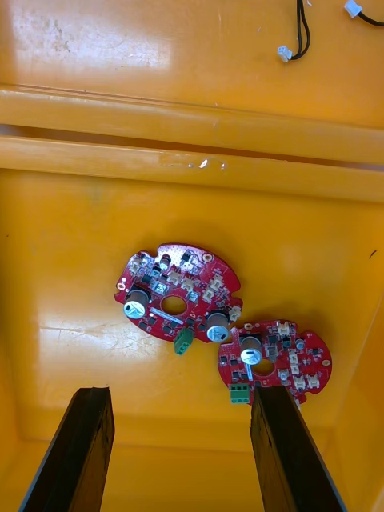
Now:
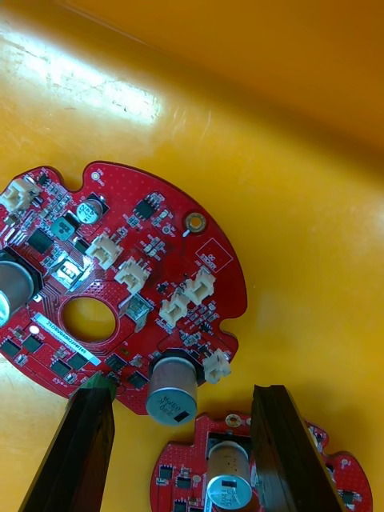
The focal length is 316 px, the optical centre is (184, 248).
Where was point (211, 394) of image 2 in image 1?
[236, 321]
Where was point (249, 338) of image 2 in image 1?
[247, 290]
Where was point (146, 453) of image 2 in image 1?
[213, 355]
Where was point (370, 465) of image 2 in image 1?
[332, 340]
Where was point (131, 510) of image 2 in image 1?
[213, 384]
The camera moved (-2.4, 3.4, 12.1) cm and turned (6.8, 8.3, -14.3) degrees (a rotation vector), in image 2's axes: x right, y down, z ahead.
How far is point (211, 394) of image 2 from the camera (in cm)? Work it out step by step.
Match in image 1: (236, 321)
Lens distortion: small
With the camera's turn undone = (236, 321) rotated by (-6.8, -8.3, 14.3) degrees = (166, 366)
Shift in x = 166 - 211 = -45 px
Pixels from centre = 166 - 184 = -18 px
Depth = (focal length * move right - pixels from centre * move ahead) / shift = (316 * (-2.4) - (-18) * 12.1) / (-45) = (-758.4 - (-217.8)) / (-45) = -540.6 / (-45) = 12.0 cm
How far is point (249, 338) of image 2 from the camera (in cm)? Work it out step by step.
Match in image 1: (247, 290)
Lens distortion: small
With the camera's turn undone = (247, 290) rotated by (-6.8, -8.3, 14.3) degrees = (185, 337)
Shift in x = 185 - 249 = -64 px
Pixels from centre = 185 - 184 = 1 px
Depth = (focal length * move right - pixels from centre * move ahead) / shift = (316 * (-2.4) - 1 * 12.1) / (-64) = (-758.4 - 12.1) / (-64) = -770.5 / (-64) = 12.0 cm
